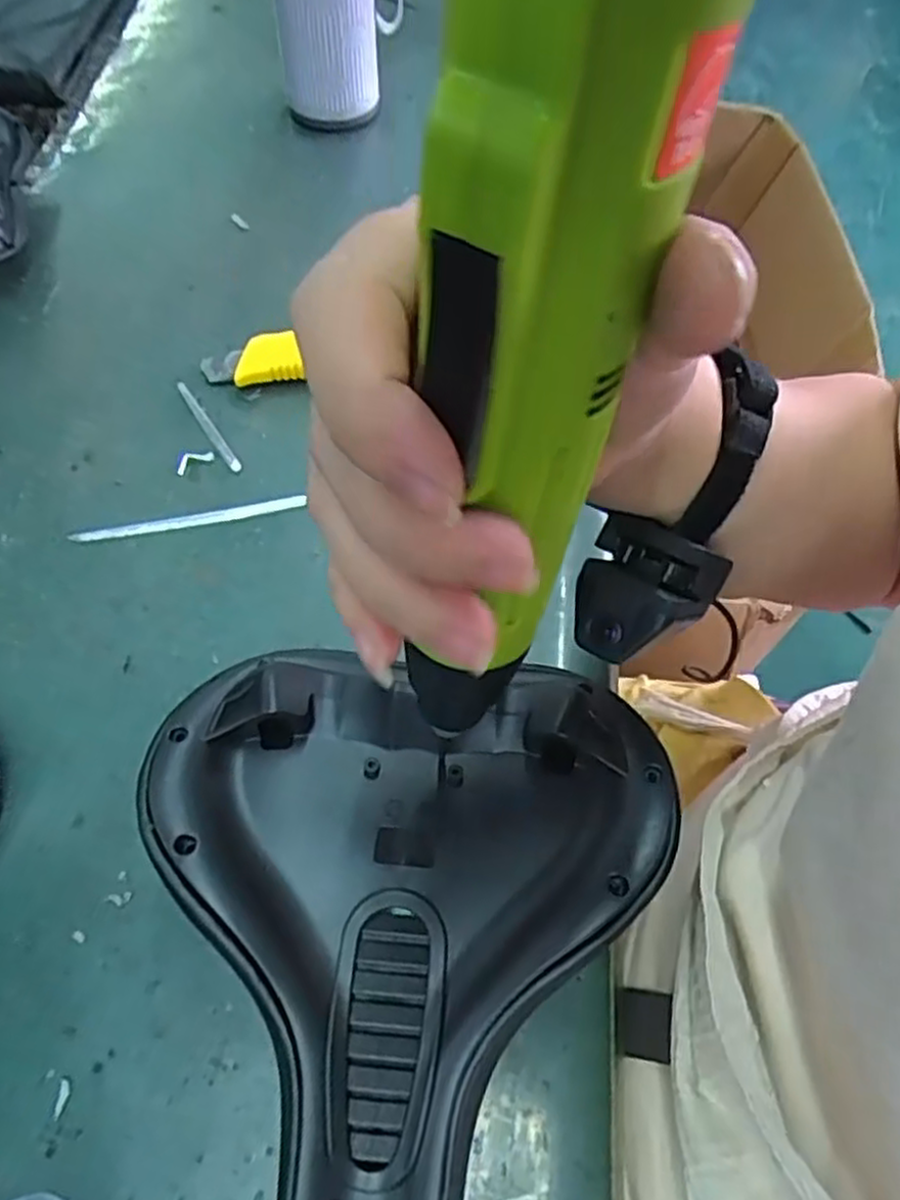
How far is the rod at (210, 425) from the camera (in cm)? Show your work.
Endpoints: (177, 382), (239, 473)
True size ≈ 6.3 cm
Apparent size = sqrt((239 - 177)^2 + (473 - 382)^2) = 110 px
Focal length ≈ 760 px
Depth = focal length * true size / apparent size = 760 * 6.3 / 110 = 43.5 cm
